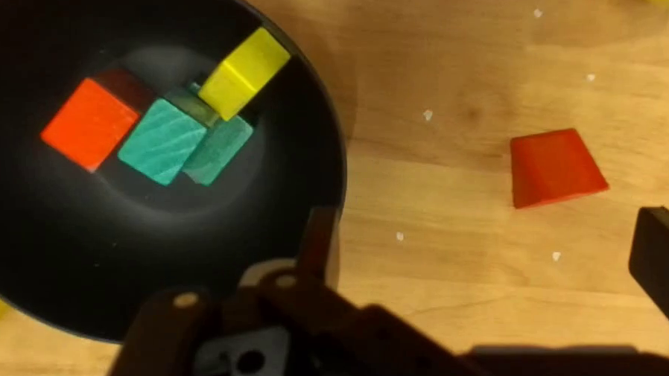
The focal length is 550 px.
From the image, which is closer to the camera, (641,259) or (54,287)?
(641,259)

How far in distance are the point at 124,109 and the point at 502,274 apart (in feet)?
0.783

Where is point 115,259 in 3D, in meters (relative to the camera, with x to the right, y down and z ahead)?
(-0.113, 0.037, 0.300)

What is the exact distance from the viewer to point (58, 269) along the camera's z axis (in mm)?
280

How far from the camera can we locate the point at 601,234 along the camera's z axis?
0.338 meters

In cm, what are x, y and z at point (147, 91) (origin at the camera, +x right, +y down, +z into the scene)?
(-9.2, -4.8, 28.1)

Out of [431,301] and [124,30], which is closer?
[124,30]

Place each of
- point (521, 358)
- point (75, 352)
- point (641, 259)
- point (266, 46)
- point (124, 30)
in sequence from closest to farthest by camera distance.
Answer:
point (521, 358), point (641, 259), point (266, 46), point (124, 30), point (75, 352)

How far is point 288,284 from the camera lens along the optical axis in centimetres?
11.4

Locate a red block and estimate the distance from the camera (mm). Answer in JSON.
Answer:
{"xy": [89, 122], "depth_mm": 254}

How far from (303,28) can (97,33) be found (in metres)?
0.095

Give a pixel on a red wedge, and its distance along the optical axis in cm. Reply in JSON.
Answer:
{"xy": [555, 166], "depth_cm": 29.1}

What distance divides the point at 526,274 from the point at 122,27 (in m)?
0.270

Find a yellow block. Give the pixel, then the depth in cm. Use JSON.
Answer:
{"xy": [246, 69], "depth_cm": 23.2}

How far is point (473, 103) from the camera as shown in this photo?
30.2 cm

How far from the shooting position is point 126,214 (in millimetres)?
308

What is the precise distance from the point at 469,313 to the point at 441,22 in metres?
0.187

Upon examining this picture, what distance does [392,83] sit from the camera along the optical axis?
11.64 inches

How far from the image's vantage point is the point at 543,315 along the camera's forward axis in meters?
0.358

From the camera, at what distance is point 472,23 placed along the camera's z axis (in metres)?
0.286
